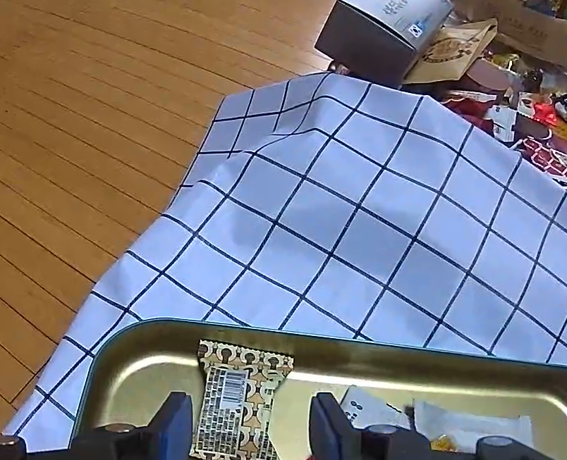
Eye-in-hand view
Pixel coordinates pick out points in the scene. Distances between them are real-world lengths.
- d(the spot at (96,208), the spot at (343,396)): 0.56 m
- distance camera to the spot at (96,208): 0.73 m
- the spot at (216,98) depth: 0.93 m
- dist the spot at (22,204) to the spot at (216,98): 0.39 m
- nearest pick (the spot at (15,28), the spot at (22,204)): The spot at (22,204)
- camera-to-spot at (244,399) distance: 0.26 m
